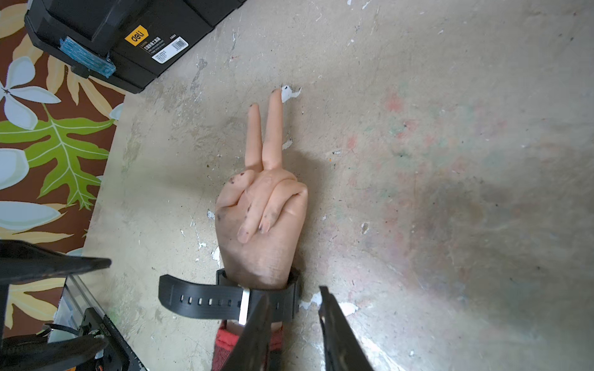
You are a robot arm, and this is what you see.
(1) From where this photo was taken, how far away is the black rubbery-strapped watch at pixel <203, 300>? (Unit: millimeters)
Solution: 151 millimeters
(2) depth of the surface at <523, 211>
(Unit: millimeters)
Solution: 134 millimeters
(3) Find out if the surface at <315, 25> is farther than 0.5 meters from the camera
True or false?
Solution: false
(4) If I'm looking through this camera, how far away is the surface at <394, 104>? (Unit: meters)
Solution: 0.188 meters
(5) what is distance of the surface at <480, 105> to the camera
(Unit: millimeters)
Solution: 155 millimeters
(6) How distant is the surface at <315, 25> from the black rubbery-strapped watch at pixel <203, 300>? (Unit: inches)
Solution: 11.3 inches
